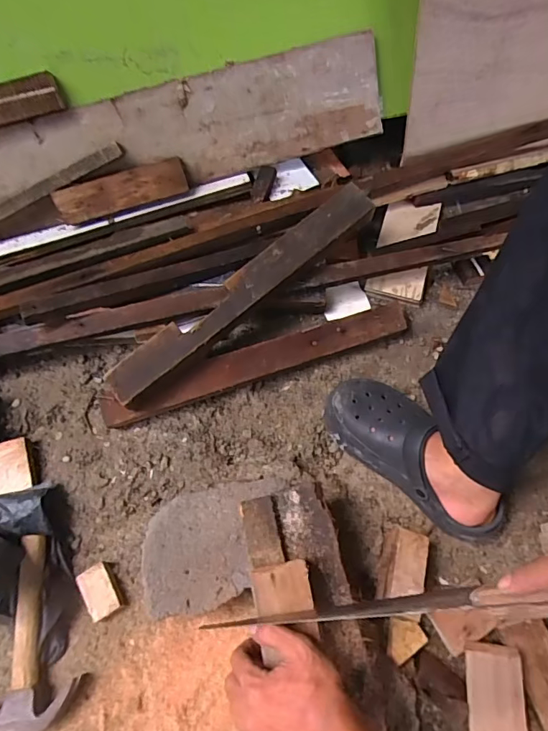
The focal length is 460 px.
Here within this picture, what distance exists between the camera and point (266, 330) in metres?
0.776

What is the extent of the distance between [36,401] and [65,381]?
0.051 m

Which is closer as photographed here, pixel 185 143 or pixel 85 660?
pixel 85 660

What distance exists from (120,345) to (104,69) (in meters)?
0.451

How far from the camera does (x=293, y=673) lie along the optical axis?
40.7 cm

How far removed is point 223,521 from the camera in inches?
22.44

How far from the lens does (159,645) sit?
0.577 meters

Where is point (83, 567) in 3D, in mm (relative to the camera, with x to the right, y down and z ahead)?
(-256, 273, 624)

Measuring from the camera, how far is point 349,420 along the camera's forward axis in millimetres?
627

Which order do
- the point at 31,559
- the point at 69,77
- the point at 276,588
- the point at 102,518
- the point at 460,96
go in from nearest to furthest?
the point at 276,588
the point at 31,559
the point at 102,518
the point at 69,77
the point at 460,96

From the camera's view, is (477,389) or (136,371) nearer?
(477,389)

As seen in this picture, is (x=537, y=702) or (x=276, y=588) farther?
(x=537, y=702)

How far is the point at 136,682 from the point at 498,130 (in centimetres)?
109.8

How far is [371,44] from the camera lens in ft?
2.615

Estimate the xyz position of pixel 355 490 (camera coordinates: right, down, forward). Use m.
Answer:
(0.118, 0.179, 0.657)

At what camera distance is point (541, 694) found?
53.8 centimetres

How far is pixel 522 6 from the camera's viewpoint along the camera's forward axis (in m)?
0.782

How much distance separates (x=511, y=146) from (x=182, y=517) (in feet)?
2.928

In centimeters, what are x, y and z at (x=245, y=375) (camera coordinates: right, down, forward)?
(-4.3, 1.5, 70.1)

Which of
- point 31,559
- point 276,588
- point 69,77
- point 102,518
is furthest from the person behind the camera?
point 69,77

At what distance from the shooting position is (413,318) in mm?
775

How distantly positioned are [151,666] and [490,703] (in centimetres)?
39.5

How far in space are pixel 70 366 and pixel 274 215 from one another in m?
0.423
